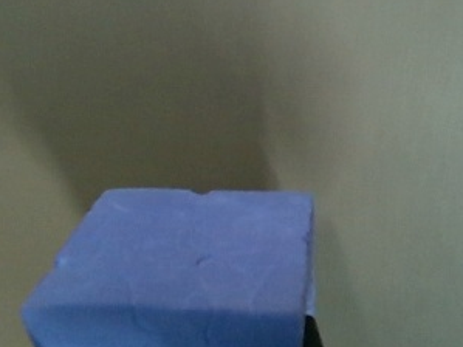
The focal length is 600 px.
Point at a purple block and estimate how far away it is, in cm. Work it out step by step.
Position in the image: (174, 301)
Endpoints: (36, 345), (301, 345)
Apparent size = 301 − 36 = 265 px
True size ≈ 5.5 cm
Depth = focal length × true size / apparent size = 600 × 5.5 / 265 = 12.5 cm
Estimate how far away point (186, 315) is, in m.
0.119
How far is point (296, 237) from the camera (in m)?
0.144
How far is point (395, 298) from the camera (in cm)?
20.9
